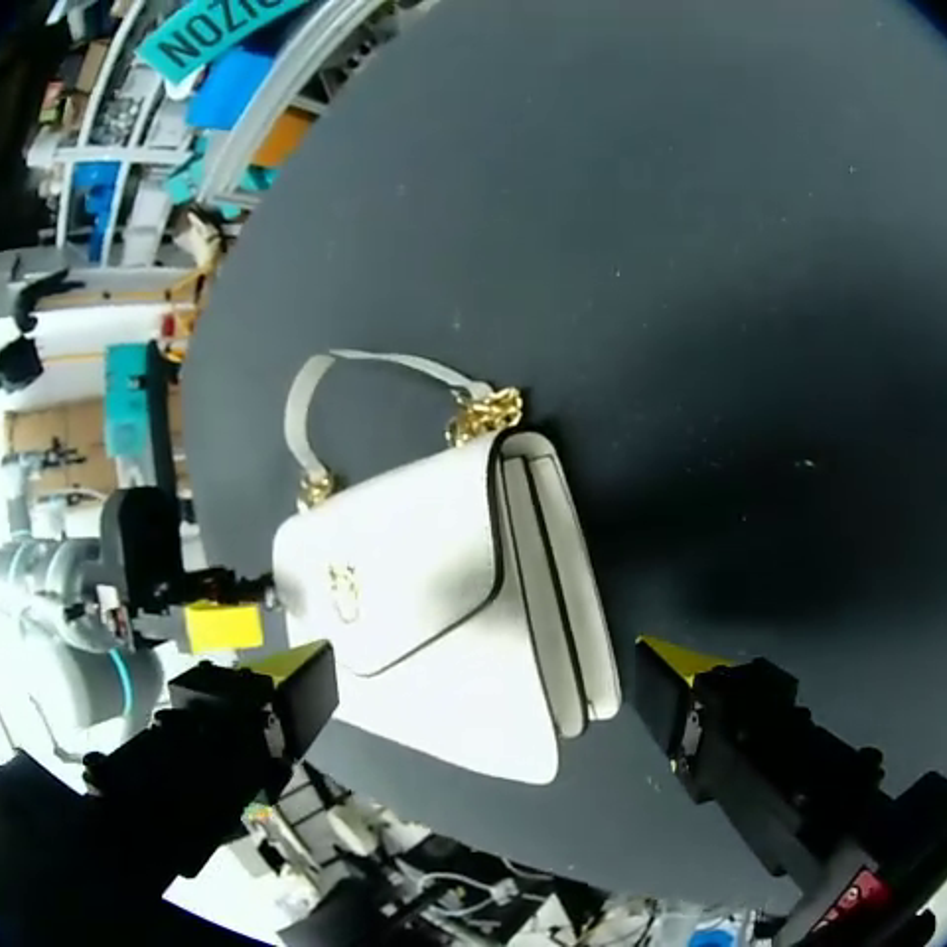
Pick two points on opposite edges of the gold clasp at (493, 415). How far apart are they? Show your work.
Actual size ≈ 3.2 cm
Endpoints: (450, 420), (521, 412)
Apparent size = √((521 - 450)² + (420 - 412)²) = 71 px
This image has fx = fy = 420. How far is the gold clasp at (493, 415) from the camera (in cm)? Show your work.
Distance = focal length · actual size / apparent size = 420 · 3.2 / 71 = 18.9 cm
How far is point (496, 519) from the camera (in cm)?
13.3
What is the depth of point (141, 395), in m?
1.012
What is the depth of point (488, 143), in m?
0.166
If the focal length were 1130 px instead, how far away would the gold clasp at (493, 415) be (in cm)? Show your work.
Distance = focal length · actual size / apparent size = 1130 · 3.2 / 71 = 50.9 cm
